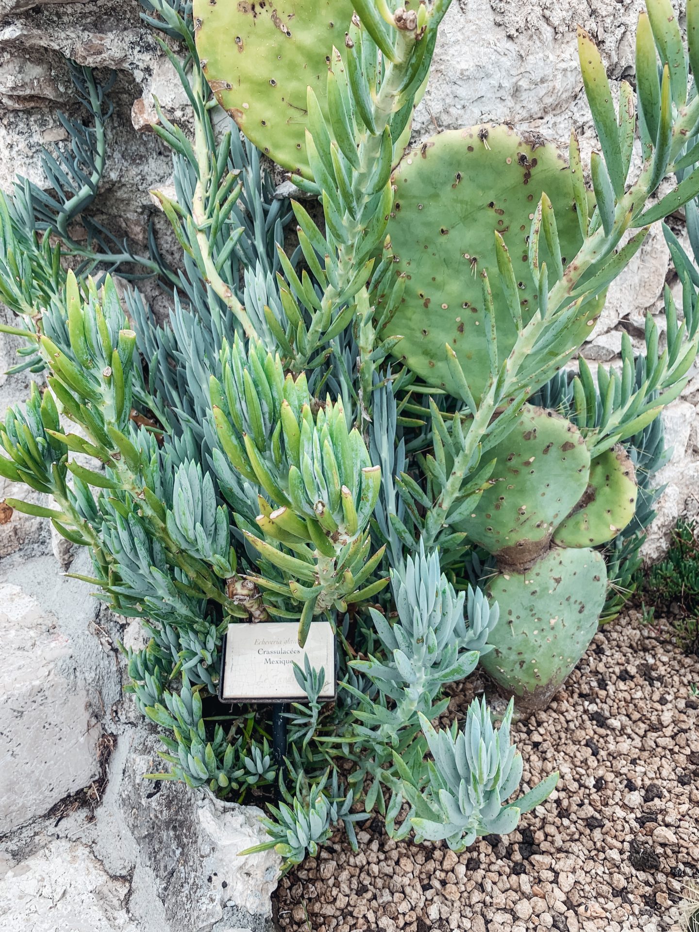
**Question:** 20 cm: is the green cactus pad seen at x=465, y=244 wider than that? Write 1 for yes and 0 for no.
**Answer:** 1

